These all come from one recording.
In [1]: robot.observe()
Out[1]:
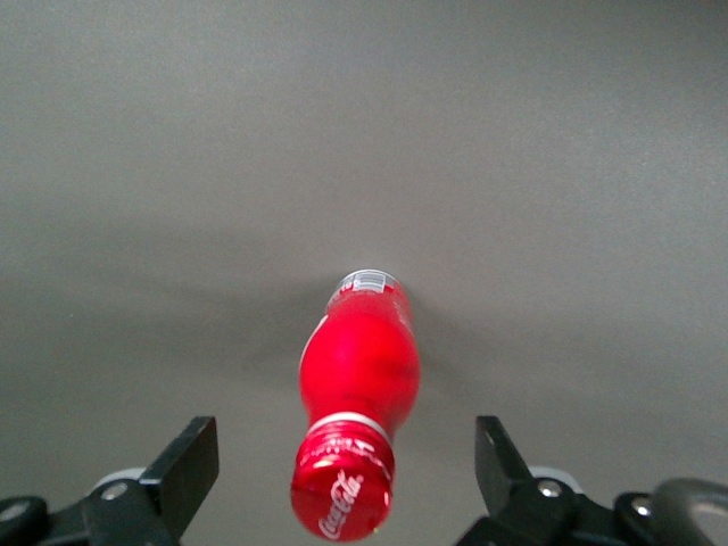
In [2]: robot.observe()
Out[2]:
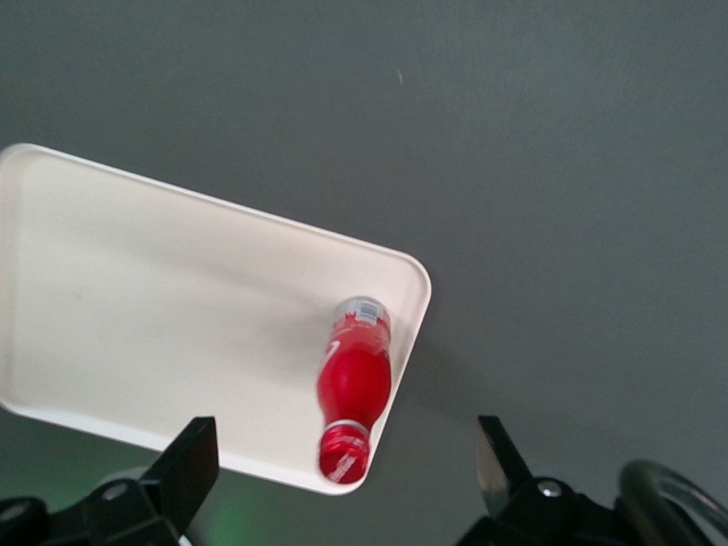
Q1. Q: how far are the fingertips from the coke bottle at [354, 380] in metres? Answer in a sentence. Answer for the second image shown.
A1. The gap between the jaw tips and the coke bottle at [354, 380] is about 0.107m.

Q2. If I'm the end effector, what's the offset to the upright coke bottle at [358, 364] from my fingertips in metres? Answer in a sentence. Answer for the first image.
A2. The move that takes the tool tip to the upright coke bottle at [358, 364], in its own frame, is 0.006m to the right, 0.023m up and 0.002m back.

